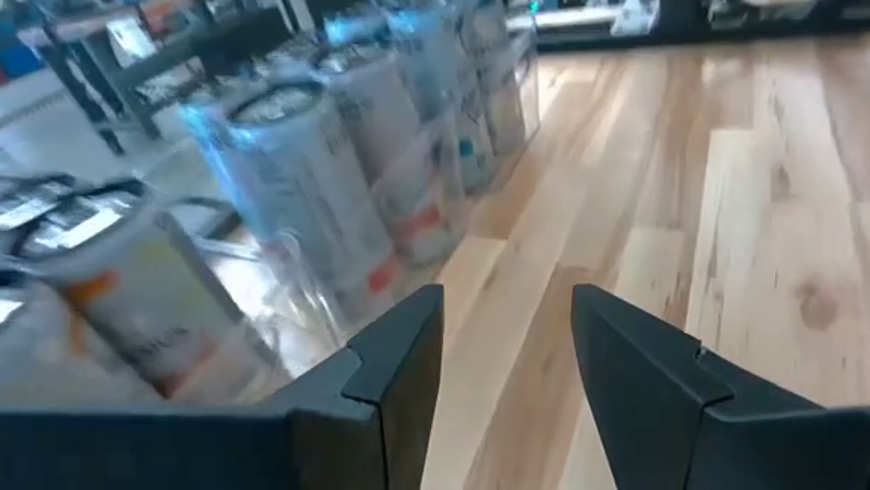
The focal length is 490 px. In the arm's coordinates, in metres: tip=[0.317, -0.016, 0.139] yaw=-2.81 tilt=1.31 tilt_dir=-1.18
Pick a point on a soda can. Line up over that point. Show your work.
Soda can: pixel (358, 70)
Spot straight below the gripper: below the picture
Error right in the picture ≈ -0.077 m
Error up in the picture ≈ 0.201 m
Picture right, in the arm's axes = (cos(yaw), sin(yaw)) = (cos(-2.81), sin(-2.81)) = (-0.946, -0.326)
Picture up, in the arm's axes = (-sin(yaw), cos(yaw)) = (0.326, -0.946)
Move = error right × picture right + error up × picture up = -0.077 × (-0.946, -0.326) + 0.201 × (0.326, -0.946) = (0.138, -0.165) m
Target = tip + move = (0.317, -0.016) + (0.138, -0.165) = (0.455, -0.181) m
Distance to move = √(0.138² + (-0.165)²) = 0.215 m
Already lined up (within 0.02 m)? 0.215 ≥ 0.02, so no
